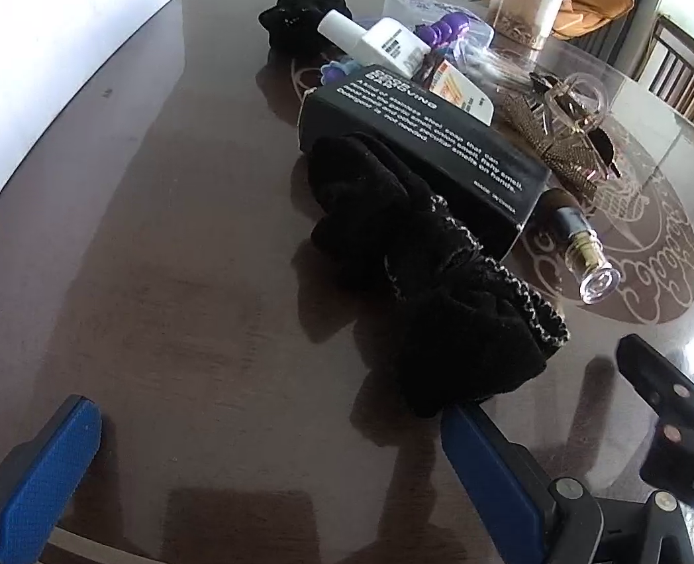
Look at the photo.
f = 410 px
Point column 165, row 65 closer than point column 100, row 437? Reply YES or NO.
NO

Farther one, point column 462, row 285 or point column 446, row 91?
Point column 446, row 91 is further away.

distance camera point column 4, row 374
About 10 cm.

